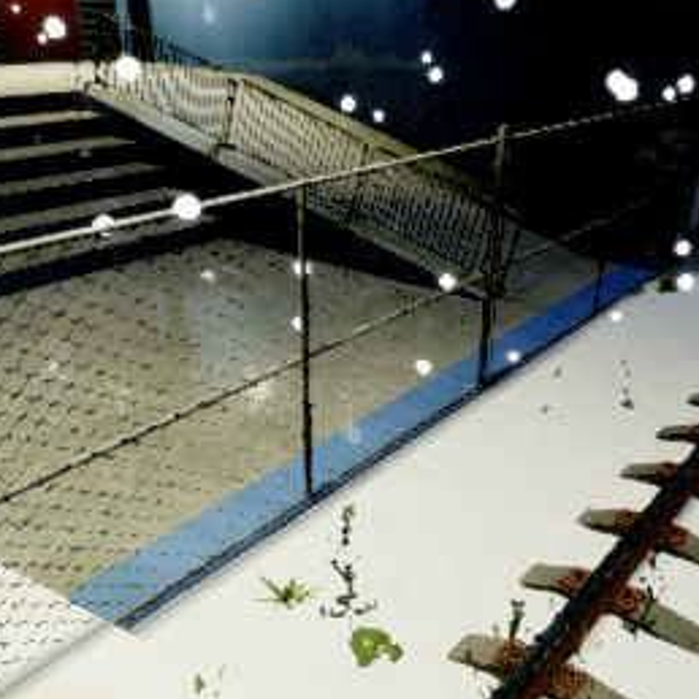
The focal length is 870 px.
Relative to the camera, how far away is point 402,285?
1009cm

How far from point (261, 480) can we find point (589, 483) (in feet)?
7.54

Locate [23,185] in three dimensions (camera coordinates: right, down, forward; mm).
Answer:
(-3665, -1801, 10848)

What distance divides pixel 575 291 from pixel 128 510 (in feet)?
20.3

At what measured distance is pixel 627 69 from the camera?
11375 millimetres

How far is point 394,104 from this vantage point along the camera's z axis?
542 inches

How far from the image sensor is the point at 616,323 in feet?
30.1

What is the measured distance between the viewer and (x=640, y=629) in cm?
425

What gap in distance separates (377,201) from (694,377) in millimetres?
5165

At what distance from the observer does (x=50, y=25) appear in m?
8.82

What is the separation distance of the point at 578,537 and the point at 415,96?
31.5 feet

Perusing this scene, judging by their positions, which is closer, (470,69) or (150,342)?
(150,342)

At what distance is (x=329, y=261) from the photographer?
10.8 meters

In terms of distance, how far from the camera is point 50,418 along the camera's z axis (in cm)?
694

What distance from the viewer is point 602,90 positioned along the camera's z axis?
1165 centimetres

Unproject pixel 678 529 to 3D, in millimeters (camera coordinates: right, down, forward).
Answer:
(2066, 1132, 5114)

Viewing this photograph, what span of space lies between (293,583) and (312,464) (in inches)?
58.3

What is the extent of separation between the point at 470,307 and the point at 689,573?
16.3 feet

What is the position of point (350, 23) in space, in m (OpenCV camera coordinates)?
(0.12, -4.83, 13.83)
